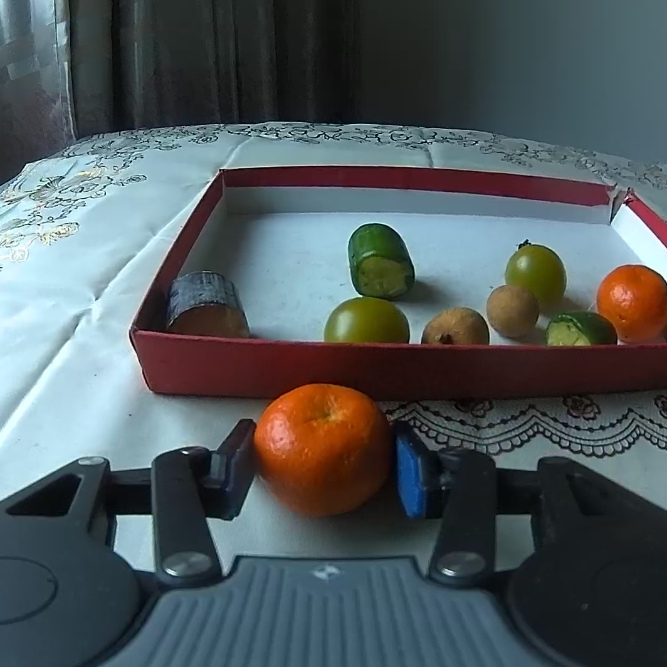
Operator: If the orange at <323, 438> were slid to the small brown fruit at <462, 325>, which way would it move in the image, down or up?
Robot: up
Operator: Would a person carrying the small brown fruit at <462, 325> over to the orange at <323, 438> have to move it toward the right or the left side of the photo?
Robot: left
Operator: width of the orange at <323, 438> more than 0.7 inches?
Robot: yep
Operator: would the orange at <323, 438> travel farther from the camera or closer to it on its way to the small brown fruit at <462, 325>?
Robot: farther
